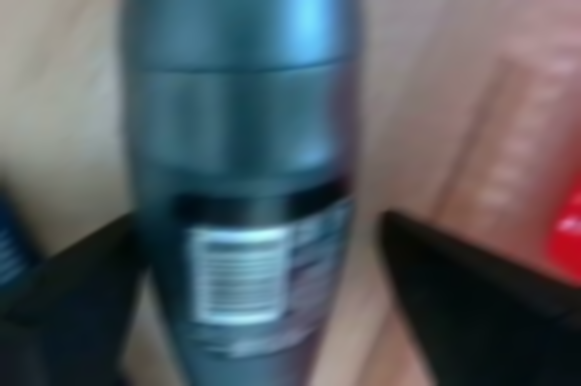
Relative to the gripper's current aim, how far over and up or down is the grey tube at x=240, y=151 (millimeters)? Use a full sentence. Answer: To point right at the grey tube at x=240, y=151, I need to shift 9 mm to the left and 30 mm up.
